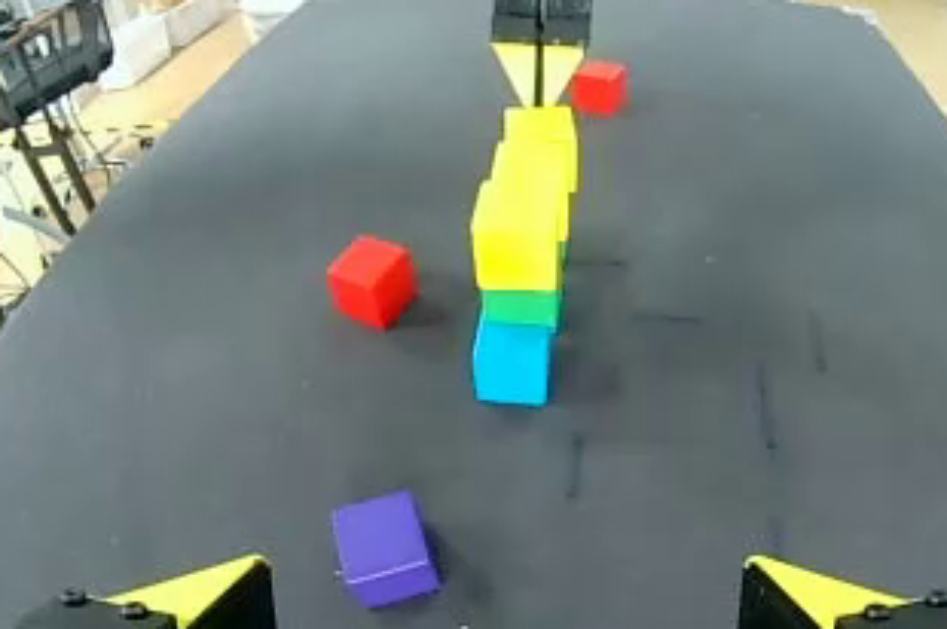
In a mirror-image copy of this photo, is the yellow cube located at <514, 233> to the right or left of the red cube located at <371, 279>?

Left.

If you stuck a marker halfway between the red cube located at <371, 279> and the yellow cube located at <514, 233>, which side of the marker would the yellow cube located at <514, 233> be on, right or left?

Right.

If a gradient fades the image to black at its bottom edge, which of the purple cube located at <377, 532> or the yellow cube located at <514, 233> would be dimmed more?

The purple cube.

